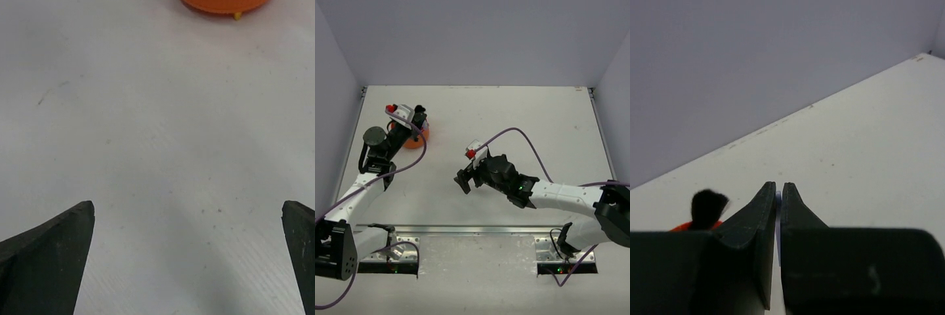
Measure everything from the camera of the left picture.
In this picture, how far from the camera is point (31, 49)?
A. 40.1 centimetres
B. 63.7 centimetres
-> A. 40.1 centimetres
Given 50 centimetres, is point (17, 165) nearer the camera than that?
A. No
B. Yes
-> B. Yes
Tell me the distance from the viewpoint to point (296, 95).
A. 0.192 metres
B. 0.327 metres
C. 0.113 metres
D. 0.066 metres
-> B. 0.327 metres
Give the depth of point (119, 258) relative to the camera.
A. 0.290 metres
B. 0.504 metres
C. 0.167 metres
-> A. 0.290 metres
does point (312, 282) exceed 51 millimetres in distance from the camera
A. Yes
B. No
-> A. Yes
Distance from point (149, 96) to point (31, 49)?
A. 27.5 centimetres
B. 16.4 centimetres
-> B. 16.4 centimetres
